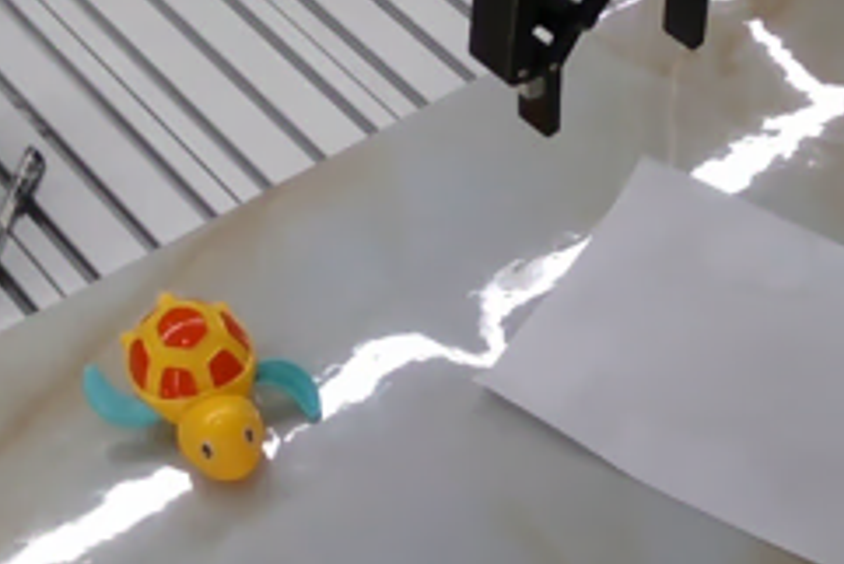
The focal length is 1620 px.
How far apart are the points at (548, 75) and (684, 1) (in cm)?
9.3
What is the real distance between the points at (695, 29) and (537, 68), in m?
0.099
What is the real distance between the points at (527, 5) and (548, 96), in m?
0.060
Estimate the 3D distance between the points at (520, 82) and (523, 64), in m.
0.029
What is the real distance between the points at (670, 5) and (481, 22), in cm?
12.4
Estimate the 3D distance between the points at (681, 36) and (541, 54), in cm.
10.8
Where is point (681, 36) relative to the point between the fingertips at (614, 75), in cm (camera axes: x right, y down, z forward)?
3.2, -2.2, 1.7
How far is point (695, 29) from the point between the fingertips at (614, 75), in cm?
4.4
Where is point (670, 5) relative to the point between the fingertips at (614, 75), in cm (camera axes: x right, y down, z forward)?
2.7, -3.5, 1.1
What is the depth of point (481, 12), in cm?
67.0
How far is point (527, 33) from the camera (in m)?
0.666
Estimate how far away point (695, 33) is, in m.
0.757
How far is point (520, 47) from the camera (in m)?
0.668
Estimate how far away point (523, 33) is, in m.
0.664
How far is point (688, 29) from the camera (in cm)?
76.0
